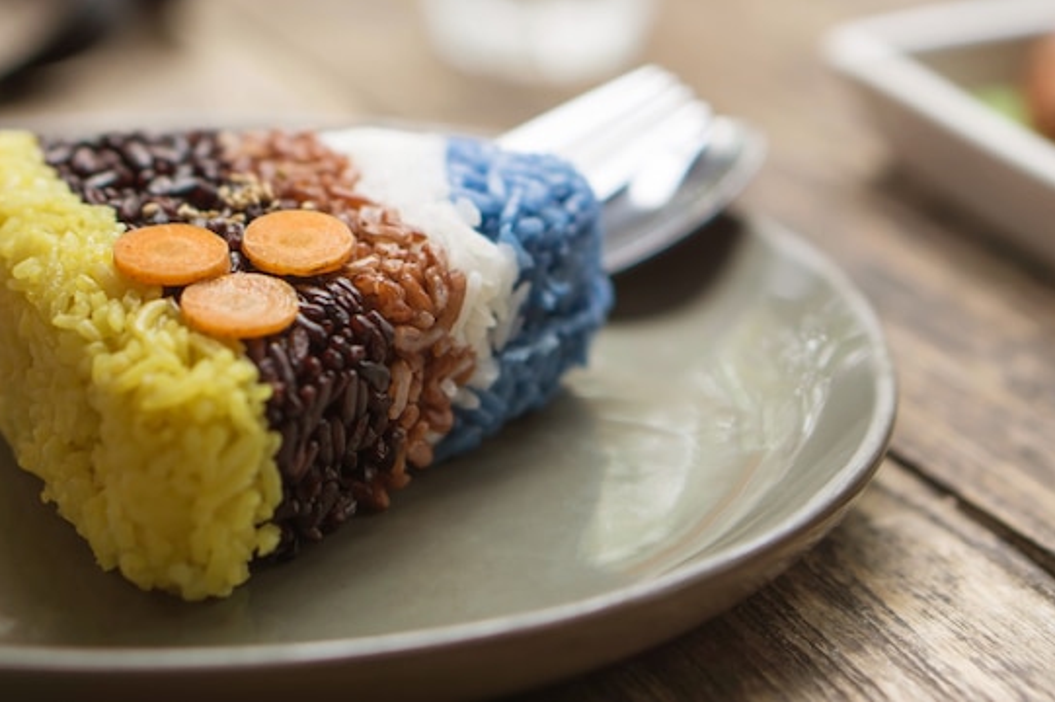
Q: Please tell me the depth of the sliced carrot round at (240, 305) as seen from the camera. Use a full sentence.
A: The sliced carrot round at (240, 305) has a depth from the camera of 15.6 inches.
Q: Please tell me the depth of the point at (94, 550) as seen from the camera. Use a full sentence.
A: The point at (94, 550) has a depth from the camera of 15.8 inches.
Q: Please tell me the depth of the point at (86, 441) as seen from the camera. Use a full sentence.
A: The point at (86, 441) has a depth from the camera of 15.9 inches.
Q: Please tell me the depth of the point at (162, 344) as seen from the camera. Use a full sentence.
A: The point at (162, 344) has a depth from the camera of 15.2 inches.
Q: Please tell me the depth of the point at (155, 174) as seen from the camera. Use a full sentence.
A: The point at (155, 174) has a depth from the camera of 17.3 inches.
